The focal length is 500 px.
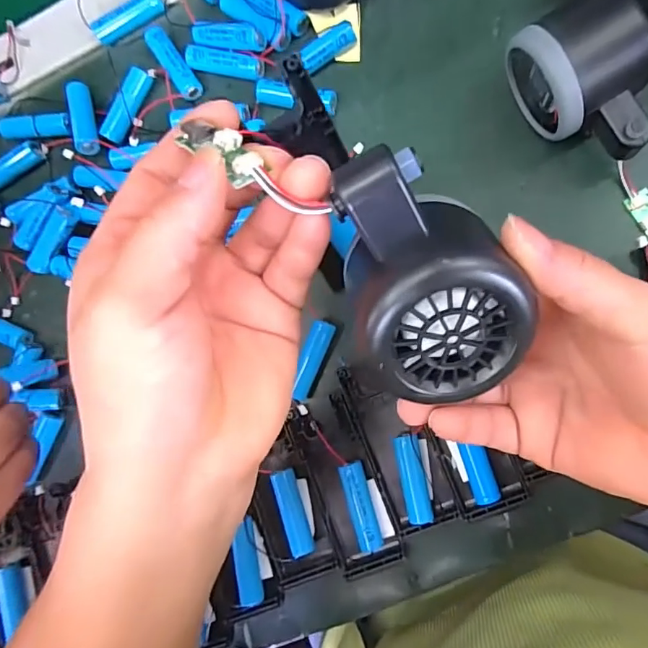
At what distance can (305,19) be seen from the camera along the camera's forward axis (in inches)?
12.47

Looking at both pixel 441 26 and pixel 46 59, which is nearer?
pixel 441 26

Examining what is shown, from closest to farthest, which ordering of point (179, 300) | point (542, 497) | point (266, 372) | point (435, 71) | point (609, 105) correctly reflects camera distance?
point (179, 300)
point (266, 372)
point (609, 105)
point (542, 497)
point (435, 71)

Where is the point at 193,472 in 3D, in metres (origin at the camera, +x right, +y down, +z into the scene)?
(-0.039, 0.046, 0.159)

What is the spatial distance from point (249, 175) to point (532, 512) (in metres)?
0.240

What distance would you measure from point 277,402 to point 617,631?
0.609ft

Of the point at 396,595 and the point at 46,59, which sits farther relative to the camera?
the point at 46,59

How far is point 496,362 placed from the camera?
15.8 centimetres

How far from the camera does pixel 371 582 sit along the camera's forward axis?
11.85 inches

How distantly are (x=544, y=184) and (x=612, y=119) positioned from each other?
5.0 centimetres

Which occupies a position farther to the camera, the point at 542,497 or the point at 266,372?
the point at 542,497

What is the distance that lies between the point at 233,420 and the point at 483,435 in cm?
9.3

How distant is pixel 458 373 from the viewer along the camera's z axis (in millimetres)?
160

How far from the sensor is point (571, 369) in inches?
7.29

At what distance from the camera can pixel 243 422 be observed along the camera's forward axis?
0.166 m

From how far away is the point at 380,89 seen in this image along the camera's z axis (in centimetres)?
31.2

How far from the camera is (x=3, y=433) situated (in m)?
0.253

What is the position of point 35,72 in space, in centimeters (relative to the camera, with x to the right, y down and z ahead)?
(-19.8, -17.4, 37.6)

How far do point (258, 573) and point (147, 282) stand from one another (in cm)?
23.2

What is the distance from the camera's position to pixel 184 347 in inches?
5.71

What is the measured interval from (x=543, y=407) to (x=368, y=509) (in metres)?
0.137

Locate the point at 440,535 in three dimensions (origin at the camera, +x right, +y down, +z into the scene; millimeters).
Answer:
(71, 128, 296)

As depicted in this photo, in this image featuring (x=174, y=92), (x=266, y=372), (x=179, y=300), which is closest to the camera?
(x=179, y=300)
